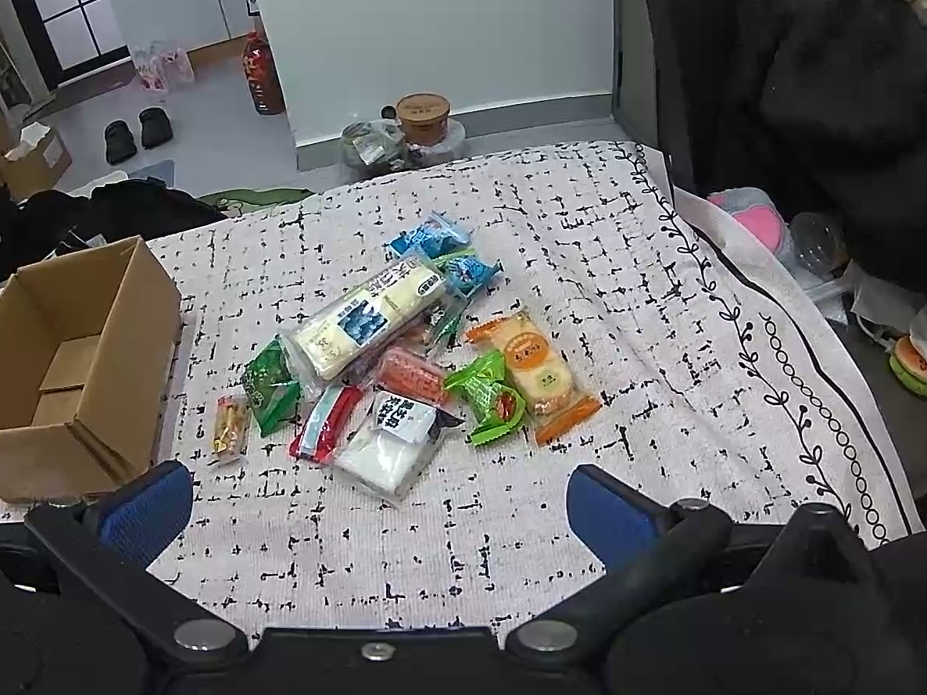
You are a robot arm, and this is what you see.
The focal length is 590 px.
Which sits closer to the frame's right border: the orange pack at (538, 375) or the white pack at (390, 442)?
a. the white pack
b. the orange pack
b.

If the image is rotated 180 degrees, which side of the orange pack at (538, 375) does the long white bar at (370, 320) end up on: left or right?
a. left
b. right
b.

If you crop this photo a little at a time from the bottom edge, which of the white pack at (390, 442) or the long white bar at (370, 320) gets cut off first?
a. the long white bar
b. the white pack
b.

If you stood opposite the camera facing the lens, which side is the dark green pack at (270, 387) on, right or left?
a. left
b. right
b.

With the camera turning leftward, would whatever is at the centre of the current view leave the shot later or earlier than the dark green pack at (270, 387)?
a. earlier
b. later
a.

